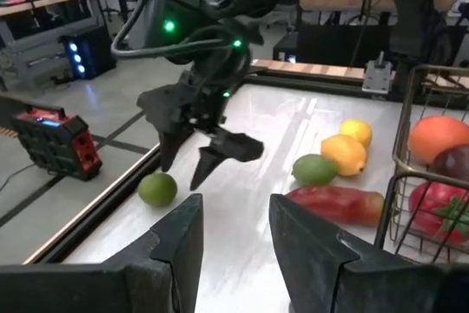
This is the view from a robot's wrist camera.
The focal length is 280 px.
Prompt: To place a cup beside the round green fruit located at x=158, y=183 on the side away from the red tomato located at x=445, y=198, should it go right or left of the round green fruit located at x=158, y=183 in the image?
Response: Left.

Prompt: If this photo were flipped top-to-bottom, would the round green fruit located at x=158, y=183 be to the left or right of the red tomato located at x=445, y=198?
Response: Left.

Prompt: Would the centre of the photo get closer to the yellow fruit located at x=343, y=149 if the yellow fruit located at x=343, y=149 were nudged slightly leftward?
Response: Yes.

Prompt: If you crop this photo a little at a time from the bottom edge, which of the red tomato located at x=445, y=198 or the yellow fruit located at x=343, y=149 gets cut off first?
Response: The red tomato.

